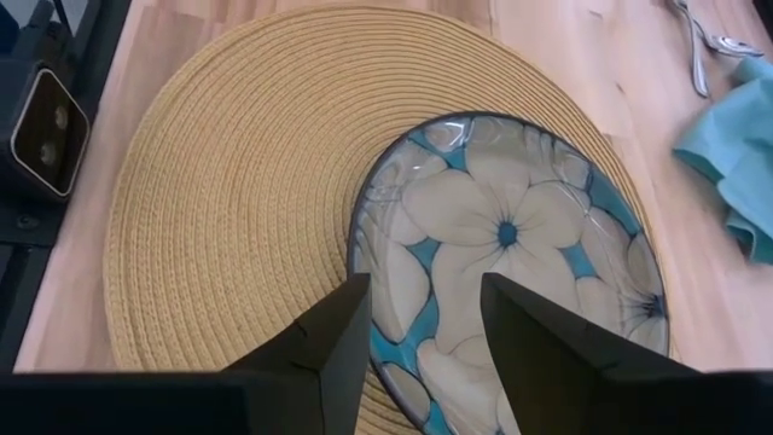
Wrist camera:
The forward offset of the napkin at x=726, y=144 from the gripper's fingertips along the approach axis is 274 millimeters.
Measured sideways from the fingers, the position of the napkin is 309 millimeters to the right.
